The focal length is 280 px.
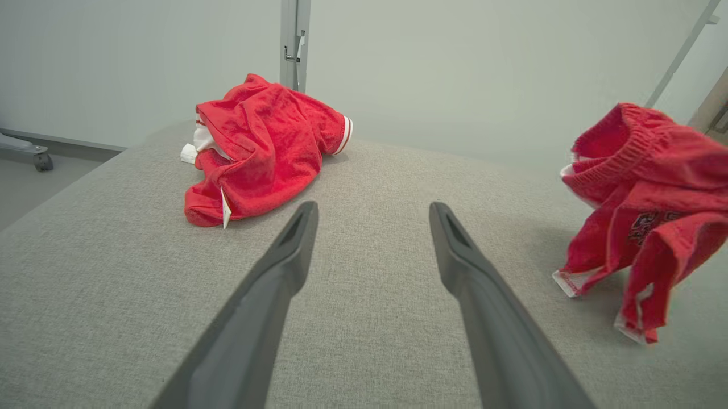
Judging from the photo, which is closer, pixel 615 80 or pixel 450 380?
pixel 450 380

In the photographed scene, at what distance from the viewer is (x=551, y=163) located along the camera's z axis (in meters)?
0.81

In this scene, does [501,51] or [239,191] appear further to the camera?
[501,51]

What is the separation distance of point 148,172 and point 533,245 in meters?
0.46

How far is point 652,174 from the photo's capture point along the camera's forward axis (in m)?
0.19

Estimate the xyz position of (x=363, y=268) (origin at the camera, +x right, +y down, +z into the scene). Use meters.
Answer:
(0.000, 0.066, 0.251)

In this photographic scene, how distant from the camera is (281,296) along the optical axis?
0.07 m

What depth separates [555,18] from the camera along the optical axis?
61.2cm

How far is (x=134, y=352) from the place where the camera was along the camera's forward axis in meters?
0.18

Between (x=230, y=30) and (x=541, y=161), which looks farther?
(x=541, y=161)

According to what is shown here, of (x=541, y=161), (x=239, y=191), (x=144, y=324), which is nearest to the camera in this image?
(x=144, y=324)

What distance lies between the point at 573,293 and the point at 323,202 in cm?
26.7

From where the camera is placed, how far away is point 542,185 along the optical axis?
1.504ft

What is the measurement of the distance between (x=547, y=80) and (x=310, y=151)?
687 mm

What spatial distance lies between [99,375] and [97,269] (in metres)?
0.09

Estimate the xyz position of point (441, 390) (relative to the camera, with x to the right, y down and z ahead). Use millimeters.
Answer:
(55, 138, 193)

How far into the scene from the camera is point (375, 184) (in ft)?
1.18

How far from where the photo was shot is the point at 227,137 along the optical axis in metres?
0.28

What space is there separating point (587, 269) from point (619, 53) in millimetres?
703

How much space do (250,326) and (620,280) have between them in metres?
0.39

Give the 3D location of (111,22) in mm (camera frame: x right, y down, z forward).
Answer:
(-617, -428, 643)

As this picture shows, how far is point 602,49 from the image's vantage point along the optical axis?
25.18 inches

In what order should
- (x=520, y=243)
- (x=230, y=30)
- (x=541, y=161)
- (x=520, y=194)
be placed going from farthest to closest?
(x=541, y=161) → (x=230, y=30) → (x=520, y=194) → (x=520, y=243)
